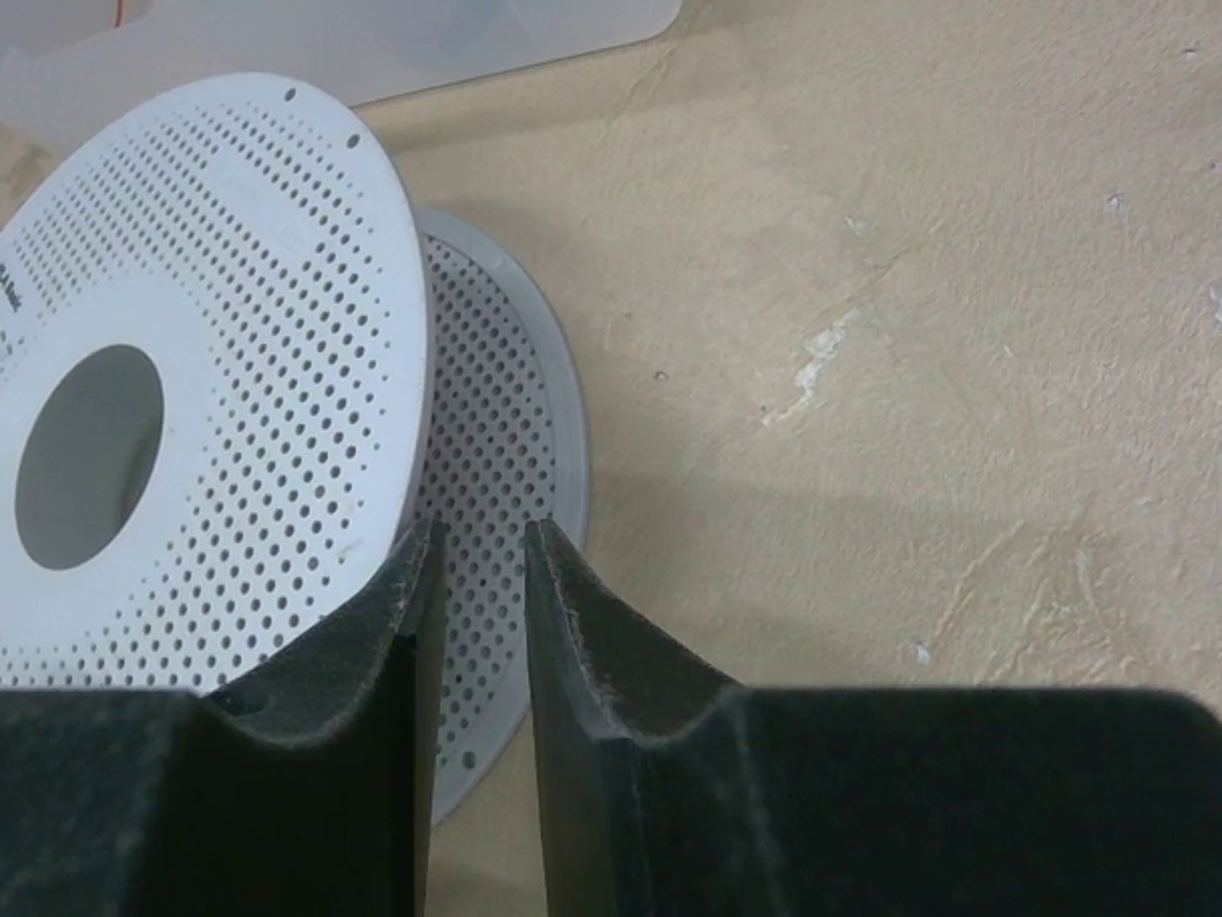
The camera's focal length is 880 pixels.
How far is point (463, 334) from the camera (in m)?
0.23
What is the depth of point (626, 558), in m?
0.19
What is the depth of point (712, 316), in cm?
20.0
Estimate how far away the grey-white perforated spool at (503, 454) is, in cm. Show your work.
Actual size ≈ 12.8 cm
Endpoints: (501, 751), (505, 252)
Size in the image = √((505 − 501)² + (751 − 252)²) = 499 px
Distance = focal length × actual size / size in the image = 880 × 12.8 / 499 = 22.6 cm
